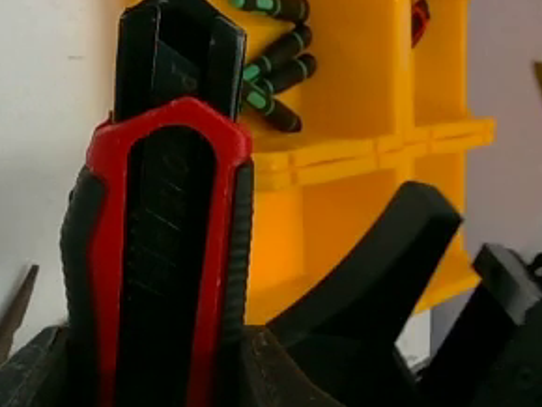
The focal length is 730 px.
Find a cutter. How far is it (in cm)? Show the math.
Position in the image: (165, 178)
Endpoints: (70, 329), (239, 343)
Apparent span = √((239 − 70)² + (343 − 329)²) = 170 px
Actual span ≈ 3.1 cm
Depth = focal length × actual span ÷ apparent span = 730 × 3.1 ÷ 170 = 13.3 cm
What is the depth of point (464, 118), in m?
0.591
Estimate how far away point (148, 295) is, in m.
0.132
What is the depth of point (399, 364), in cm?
21.7
